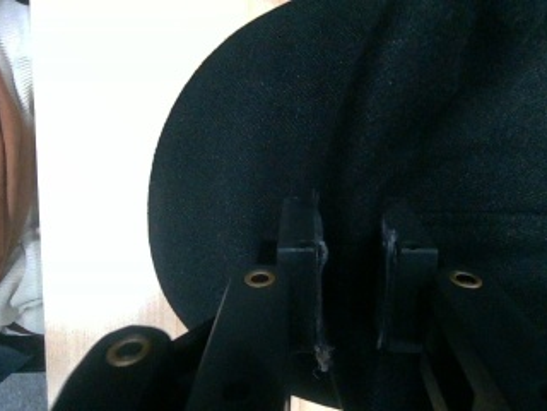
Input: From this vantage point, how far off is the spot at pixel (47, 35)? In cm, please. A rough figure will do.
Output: 35cm
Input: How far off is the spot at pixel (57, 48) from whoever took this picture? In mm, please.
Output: 350mm
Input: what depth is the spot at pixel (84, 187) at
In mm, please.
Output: 359mm
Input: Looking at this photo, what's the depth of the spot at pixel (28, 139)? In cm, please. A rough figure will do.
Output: 38cm
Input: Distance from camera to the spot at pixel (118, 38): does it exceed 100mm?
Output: yep
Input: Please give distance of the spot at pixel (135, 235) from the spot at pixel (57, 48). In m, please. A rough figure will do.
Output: 0.18m
